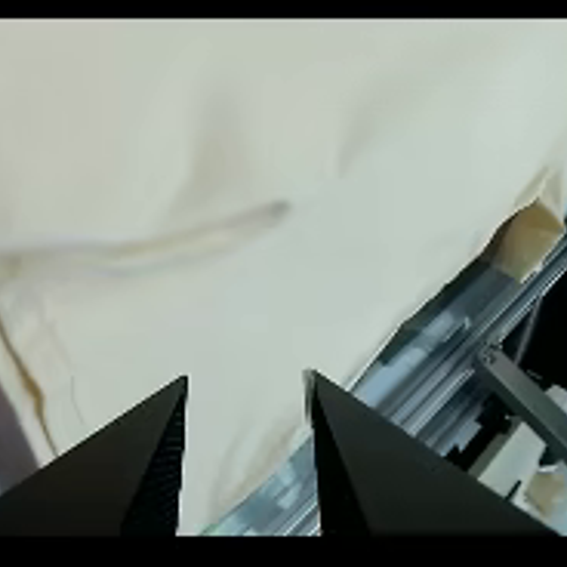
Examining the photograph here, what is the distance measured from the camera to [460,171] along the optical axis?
1.534 ft

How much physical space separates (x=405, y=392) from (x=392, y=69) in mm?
340

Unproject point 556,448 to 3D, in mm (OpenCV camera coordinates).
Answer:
(219, 133, 608)

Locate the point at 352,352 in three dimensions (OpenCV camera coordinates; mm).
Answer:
(44, 45, 479)

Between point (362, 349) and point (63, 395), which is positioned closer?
point (63, 395)

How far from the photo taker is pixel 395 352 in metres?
0.57

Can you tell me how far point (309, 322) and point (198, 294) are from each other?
11.5cm

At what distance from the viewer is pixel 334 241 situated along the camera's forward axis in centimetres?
39.3

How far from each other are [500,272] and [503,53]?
0.811ft

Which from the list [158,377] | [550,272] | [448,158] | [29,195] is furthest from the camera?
[550,272]

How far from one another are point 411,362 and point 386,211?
0.723 ft

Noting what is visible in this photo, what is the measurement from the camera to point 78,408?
290mm

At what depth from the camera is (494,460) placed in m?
0.90

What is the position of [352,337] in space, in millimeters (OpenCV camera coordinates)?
(44, 34, 469)

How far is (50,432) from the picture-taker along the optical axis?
0.930 feet

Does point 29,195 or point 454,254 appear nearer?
point 29,195

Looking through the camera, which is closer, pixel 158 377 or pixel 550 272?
pixel 158 377

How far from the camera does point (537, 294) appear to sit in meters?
0.73

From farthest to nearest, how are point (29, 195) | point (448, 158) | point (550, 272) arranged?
point (550, 272), point (448, 158), point (29, 195)

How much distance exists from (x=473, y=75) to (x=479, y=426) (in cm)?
52.0

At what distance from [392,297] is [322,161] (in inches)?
6.56

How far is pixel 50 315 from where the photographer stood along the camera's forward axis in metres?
0.25

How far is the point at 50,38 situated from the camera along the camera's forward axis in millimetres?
204
